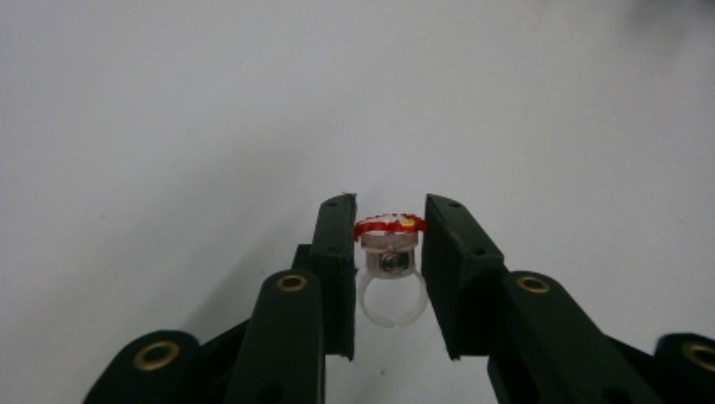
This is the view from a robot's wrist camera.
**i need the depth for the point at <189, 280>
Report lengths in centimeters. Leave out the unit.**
14.6

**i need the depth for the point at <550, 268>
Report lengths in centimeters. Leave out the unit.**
17.2

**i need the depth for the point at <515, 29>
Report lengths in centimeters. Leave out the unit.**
24.2

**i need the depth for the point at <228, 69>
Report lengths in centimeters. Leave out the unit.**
19.2

